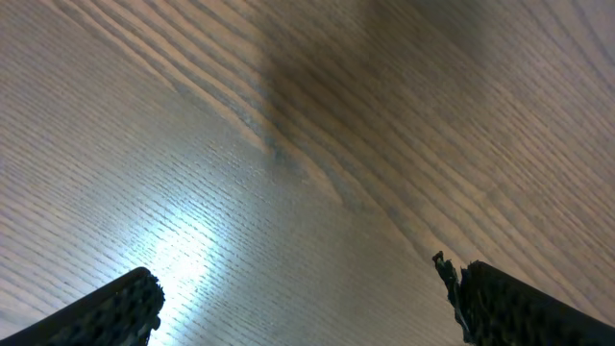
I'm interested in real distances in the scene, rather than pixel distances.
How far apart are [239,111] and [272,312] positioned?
0.146m

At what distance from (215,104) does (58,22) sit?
10.4 cm

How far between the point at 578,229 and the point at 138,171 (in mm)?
338

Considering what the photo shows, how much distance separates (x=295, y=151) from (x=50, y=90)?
0.158 m

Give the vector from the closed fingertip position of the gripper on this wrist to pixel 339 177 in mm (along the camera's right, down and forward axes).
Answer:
(22, -31, 127)

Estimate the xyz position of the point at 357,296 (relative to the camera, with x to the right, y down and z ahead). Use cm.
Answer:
(3.6, 9.3, 23.5)

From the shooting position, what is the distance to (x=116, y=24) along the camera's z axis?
0.632 ft

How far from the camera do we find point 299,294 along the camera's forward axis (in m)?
0.229

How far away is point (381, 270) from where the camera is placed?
0.235 m

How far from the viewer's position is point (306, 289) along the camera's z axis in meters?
0.230

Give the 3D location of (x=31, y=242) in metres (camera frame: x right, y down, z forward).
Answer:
(-0.183, 0.045, 0.202)

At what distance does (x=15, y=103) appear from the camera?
0.191 metres

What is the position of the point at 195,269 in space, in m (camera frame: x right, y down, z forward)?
(-0.080, 0.067, 0.217)

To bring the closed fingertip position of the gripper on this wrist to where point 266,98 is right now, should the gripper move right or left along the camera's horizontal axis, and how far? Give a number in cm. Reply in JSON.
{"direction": "left", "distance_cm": 2.8}

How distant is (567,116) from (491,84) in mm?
70

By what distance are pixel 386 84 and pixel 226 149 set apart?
4.71 inches

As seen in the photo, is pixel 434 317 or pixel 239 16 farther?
pixel 434 317

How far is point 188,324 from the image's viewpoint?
0.222 metres

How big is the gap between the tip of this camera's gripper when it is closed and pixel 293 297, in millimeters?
146

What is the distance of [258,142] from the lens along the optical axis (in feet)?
0.696

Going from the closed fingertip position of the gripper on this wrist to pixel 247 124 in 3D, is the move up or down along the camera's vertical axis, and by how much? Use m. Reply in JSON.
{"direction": "up", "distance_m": 0.067}

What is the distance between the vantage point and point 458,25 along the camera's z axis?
0.718ft

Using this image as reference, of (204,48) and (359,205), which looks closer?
(204,48)

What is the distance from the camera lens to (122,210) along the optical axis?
0.678 feet
